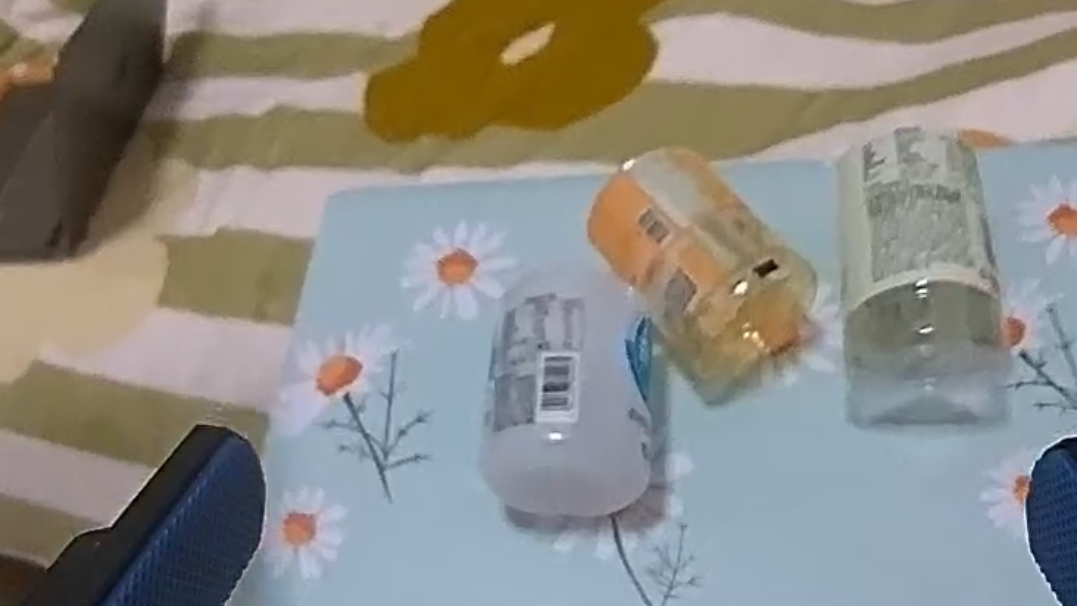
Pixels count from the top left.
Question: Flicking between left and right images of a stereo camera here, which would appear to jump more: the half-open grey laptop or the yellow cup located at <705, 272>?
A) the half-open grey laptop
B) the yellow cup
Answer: B) the yellow cup

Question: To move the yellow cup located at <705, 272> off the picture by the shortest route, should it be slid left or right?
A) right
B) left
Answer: A) right

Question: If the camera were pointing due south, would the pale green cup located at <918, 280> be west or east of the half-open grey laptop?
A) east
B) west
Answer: B) west

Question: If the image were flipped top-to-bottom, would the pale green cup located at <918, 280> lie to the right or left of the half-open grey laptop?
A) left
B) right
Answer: B) right

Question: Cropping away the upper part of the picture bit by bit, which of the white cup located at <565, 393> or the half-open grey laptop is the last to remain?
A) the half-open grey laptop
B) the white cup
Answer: B) the white cup

